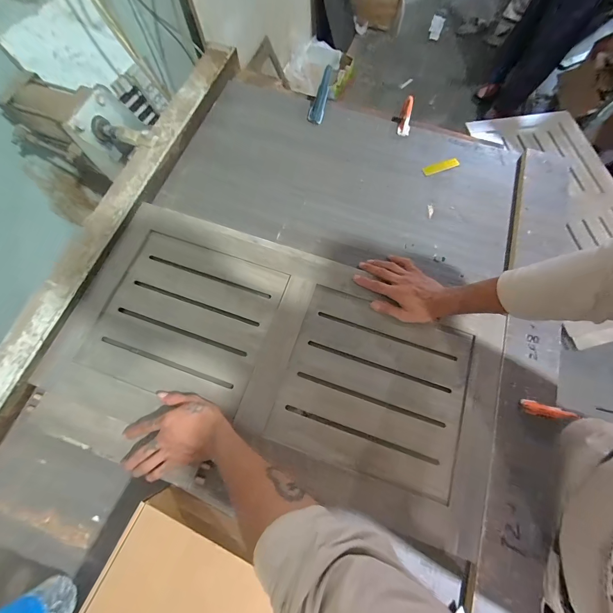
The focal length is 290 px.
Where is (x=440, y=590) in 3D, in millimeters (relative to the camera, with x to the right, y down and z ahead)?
(197, 417, 419)

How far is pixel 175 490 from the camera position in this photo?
0.44m

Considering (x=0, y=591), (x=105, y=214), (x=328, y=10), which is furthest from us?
(x=328, y=10)

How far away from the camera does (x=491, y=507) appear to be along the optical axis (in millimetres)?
436

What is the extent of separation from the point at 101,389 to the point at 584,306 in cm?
69.8

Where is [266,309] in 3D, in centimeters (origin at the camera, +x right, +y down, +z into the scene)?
(-7.5, 0.6, 53.3)

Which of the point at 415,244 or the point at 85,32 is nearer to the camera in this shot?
the point at 415,244

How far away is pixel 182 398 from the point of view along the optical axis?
46.1 centimetres

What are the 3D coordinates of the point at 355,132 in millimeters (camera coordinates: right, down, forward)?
(116, -410, 673)

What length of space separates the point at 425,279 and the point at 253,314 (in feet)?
1.06

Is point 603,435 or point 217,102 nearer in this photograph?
point 603,435

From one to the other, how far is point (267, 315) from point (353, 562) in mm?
378

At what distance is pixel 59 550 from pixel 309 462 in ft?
1.28

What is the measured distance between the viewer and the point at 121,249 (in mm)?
568

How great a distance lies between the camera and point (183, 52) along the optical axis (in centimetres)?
106.3

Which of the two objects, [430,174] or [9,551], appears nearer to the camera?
[9,551]

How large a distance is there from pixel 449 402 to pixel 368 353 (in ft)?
0.51

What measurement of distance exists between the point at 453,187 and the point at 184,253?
599 millimetres

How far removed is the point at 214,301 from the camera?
0.54 metres

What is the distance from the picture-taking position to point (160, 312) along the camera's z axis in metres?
0.53

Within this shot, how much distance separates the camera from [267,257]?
561 mm

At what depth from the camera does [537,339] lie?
1.682 ft

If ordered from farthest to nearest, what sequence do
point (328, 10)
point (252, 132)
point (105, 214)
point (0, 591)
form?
point (328, 10)
point (252, 132)
point (105, 214)
point (0, 591)
